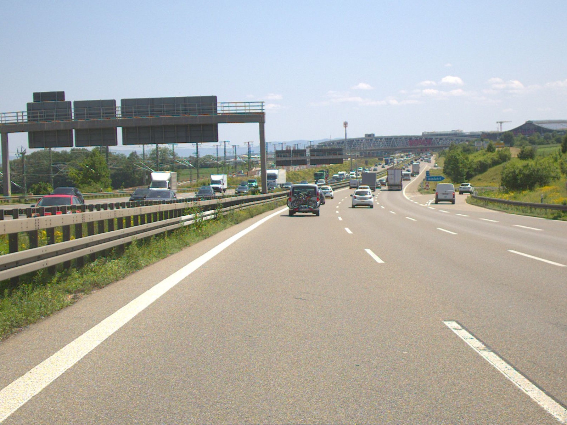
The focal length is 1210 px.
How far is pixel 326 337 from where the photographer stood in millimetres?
12975

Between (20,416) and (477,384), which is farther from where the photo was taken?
(477,384)

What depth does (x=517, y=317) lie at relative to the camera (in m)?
15.3

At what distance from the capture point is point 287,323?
1441cm

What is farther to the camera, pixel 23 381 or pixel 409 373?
pixel 409 373

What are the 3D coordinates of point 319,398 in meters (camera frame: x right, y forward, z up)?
(0.27, 9.17, -1.40)

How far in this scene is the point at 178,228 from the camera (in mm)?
33428

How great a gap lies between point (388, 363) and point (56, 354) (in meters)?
3.15

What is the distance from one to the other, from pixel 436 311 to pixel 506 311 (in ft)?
3.01

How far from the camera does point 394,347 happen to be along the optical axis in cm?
1226

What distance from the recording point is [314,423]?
8193 millimetres

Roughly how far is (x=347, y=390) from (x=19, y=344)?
13.5ft

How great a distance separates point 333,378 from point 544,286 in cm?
1076

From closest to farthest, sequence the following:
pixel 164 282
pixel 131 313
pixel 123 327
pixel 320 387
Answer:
1. pixel 320 387
2. pixel 123 327
3. pixel 131 313
4. pixel 164 282

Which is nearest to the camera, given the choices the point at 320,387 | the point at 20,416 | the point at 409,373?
the point at 20,416

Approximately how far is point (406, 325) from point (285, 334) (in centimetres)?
173

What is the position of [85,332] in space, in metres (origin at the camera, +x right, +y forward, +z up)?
(-2.16, 13.29, -1.30)

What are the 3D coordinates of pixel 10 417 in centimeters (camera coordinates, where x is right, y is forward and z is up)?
(-187, 835, -139)

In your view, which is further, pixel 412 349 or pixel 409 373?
pixel 412 349

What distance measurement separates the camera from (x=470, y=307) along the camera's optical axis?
16.5 meters

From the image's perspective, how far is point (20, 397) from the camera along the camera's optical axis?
9076 mm

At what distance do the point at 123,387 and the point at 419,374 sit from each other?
8.42ft

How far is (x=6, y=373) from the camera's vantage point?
33.8 feet
